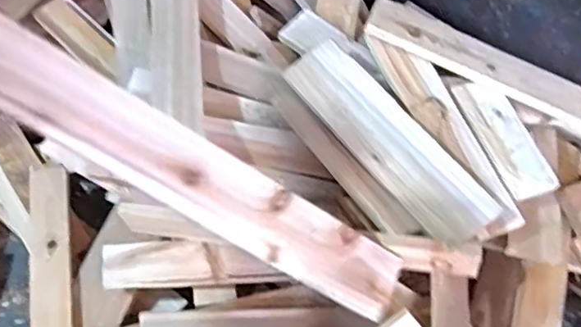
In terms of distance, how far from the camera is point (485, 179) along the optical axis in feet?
2.141

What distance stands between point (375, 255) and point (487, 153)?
0.663ft

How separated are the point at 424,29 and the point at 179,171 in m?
0.396

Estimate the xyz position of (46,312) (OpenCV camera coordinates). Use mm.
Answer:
(-283, 173, 672)

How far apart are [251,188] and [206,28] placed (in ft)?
1.175

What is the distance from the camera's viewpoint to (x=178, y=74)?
2.327 feet

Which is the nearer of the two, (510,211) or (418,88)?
(510,211)

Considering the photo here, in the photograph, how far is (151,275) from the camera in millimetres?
678

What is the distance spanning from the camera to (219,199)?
1.642ft

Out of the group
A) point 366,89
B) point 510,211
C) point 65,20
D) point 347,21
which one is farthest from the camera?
point 65,20

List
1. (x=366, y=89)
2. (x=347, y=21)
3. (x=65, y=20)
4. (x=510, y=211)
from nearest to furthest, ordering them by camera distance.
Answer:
1. (x=510, y=211)
2. (x=366, y=89)
3. (x=347, y=21)
4. (x=65, y=20)

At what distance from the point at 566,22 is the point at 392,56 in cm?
21.7

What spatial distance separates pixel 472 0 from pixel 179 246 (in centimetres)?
48.8

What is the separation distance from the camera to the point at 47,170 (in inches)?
30.30

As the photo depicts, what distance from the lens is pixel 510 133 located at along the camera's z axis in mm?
694

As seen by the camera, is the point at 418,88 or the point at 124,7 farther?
the point at 124,7

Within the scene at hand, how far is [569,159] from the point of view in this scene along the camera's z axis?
0.750m

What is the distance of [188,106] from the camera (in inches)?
27.47

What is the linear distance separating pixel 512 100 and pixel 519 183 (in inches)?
4.45

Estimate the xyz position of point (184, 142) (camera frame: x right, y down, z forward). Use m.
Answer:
(-0.085, -0.017, 0.468)

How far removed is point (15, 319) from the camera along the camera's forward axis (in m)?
0.734

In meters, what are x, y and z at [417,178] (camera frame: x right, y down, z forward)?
(0.141, 0.016, 0.652)
